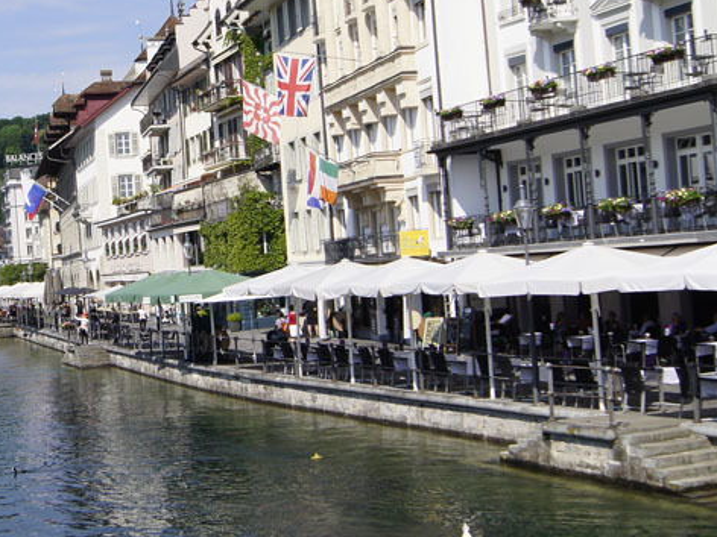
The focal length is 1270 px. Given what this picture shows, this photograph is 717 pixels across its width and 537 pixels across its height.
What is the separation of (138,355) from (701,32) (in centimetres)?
2896

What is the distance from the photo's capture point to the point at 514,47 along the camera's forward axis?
37.1 metres

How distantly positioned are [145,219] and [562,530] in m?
61.7

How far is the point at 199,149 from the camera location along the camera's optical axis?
221ft

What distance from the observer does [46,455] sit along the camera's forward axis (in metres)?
30.1

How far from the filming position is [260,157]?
56506 millimetres

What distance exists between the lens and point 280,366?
38.5 metres

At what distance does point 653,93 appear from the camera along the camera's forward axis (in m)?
30.0

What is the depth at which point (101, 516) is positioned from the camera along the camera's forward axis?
2266 cm

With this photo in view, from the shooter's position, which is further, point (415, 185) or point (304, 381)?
point (415, 185)

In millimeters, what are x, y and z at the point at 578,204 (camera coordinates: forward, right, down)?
(34564, 5639, -1710)

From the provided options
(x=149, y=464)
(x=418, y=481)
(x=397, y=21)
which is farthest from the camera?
(x=397, y=21)

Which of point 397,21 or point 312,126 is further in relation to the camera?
point 312,126

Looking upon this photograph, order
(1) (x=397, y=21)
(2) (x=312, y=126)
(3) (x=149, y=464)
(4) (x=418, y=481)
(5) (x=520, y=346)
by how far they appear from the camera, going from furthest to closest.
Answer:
(2) (x=312, y=126) > (1) (x=397, y=21) > (5) (x=520, y=346) > (3) (x=149, y=464) > (4) (x=418, y=481)

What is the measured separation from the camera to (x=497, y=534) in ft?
62.7

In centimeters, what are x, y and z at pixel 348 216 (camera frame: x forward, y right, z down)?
(4889, -41, -199)

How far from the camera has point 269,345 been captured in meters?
40.0

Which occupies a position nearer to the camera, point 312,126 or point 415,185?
point 415,185

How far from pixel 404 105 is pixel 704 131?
13.7 metres

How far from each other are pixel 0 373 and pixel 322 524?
40198mm

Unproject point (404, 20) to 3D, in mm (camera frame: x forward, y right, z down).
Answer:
(42243, 1486, -8150)

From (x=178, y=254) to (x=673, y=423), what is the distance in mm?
50843

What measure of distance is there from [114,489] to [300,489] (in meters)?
4.14
